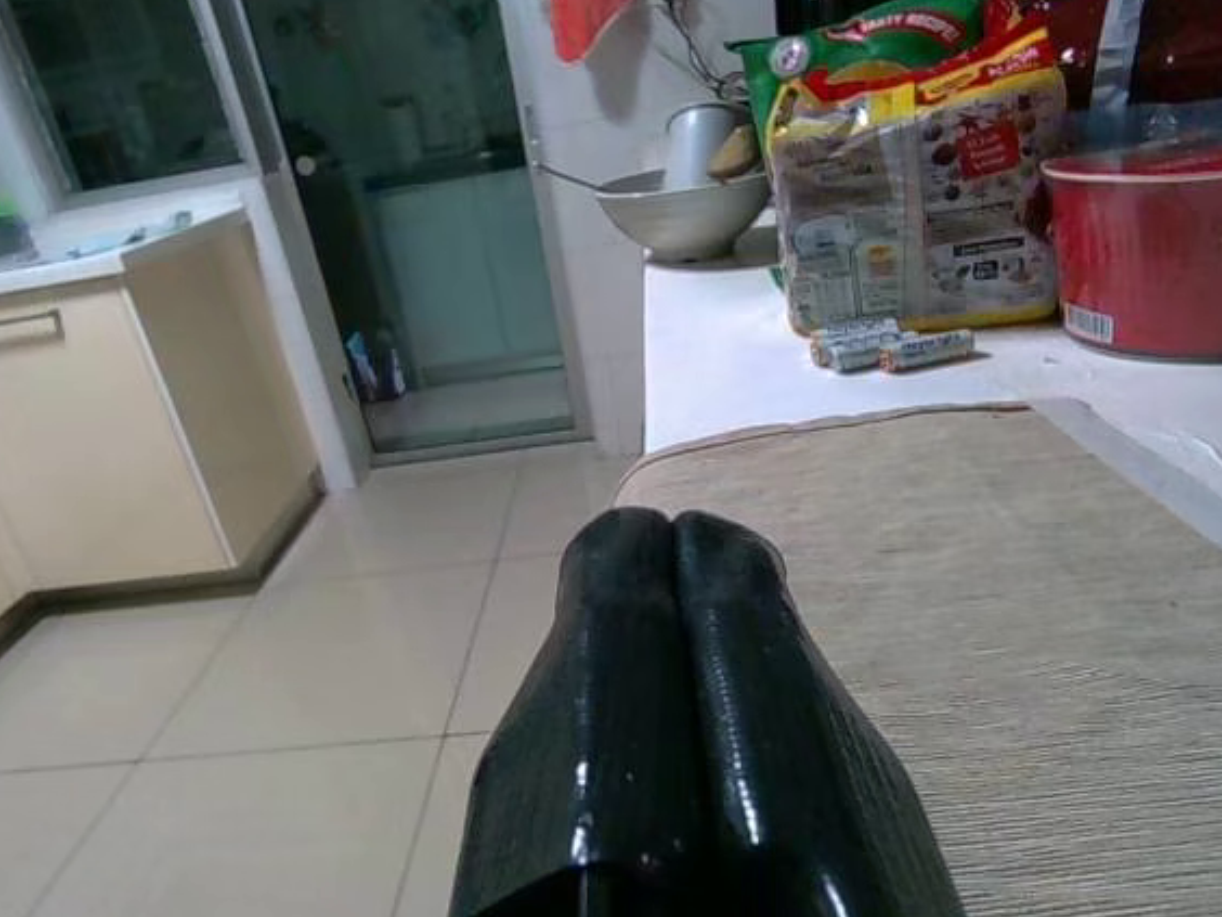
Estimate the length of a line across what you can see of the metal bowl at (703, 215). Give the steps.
Real span ≈ 12.1 cm
Opposite edges: (609, 215), (757, 215)
Span in the image = 757 - 609 = 148 px
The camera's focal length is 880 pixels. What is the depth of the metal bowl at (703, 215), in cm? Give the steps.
Distance from the camera = focal length · real span / span in the image = 880 · 12.1 / 148 = 71.9 cm
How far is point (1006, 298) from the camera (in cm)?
47.2
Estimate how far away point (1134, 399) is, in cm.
37.7
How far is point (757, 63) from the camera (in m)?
0.553
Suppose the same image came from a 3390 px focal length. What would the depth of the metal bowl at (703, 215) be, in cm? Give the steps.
Distance from the camera = focal length · real span / span in the image = 3390 · 12.1 / 148 = 277.2 cm
